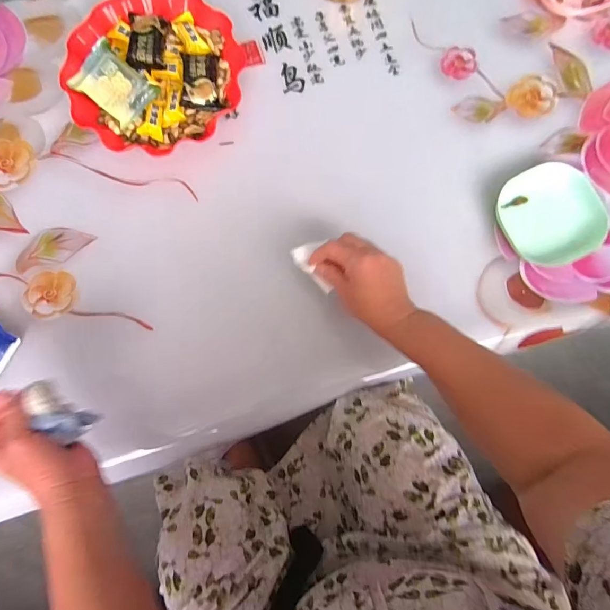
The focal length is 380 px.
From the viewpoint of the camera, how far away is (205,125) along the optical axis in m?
0.507

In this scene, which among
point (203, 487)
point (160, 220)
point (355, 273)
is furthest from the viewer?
point (160, 220)

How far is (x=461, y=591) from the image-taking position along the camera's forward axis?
0.831 feet

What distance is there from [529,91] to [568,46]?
8.8cm

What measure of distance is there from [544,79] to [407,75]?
0.644ft

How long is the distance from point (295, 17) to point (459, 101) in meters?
0.266

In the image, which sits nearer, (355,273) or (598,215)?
(355,273)

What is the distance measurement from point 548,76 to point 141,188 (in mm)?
600

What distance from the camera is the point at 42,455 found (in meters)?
0.321

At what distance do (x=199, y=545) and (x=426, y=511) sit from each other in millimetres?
249

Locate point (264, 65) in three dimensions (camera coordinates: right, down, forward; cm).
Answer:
(-6.2, -34.5, 54.8)

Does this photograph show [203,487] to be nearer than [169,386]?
Yes

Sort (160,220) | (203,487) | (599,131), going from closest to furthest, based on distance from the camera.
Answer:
(203,487) < (160,220) < (599,131)

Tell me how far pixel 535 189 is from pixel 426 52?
251 millimetres

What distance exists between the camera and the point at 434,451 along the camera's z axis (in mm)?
453

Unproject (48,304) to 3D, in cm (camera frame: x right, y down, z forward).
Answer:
(-34.1, -0.1, 46.7)

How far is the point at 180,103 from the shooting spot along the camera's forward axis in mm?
499

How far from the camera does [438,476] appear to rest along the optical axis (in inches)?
17.13

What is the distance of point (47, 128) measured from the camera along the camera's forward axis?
1.635 ft

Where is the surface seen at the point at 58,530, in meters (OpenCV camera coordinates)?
(-0.212, 0.193, 0.301)

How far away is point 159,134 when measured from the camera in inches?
19.51

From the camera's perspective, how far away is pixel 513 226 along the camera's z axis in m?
0.546

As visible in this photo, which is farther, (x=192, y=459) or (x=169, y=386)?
(x=169, y=386)
